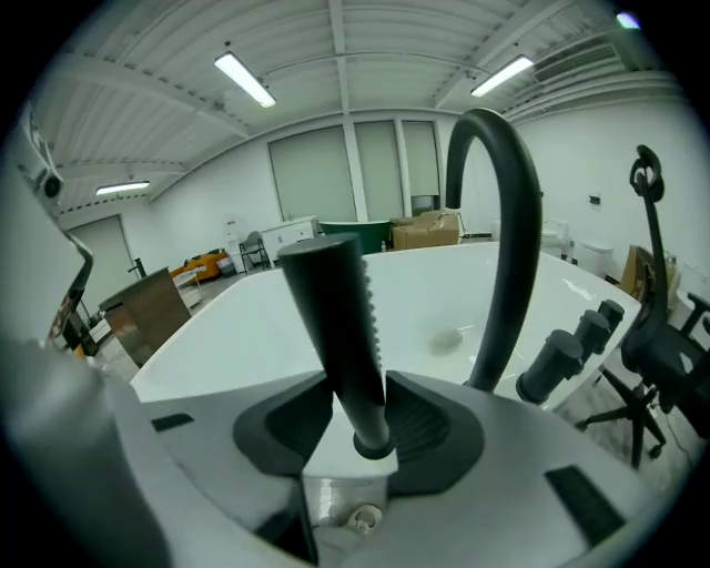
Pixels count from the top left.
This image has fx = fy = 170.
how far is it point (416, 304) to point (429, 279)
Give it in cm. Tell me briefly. 13.4 centimeters
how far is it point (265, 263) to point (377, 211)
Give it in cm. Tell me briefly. 250.1 centimeters
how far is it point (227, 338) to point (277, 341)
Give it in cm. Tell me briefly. 25.7 centimeters
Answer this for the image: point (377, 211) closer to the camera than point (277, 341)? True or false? false
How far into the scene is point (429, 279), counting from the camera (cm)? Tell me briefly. 73.4 centimeters from the camera.
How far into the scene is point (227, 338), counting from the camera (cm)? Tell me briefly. It's 52.3 centimeters away.
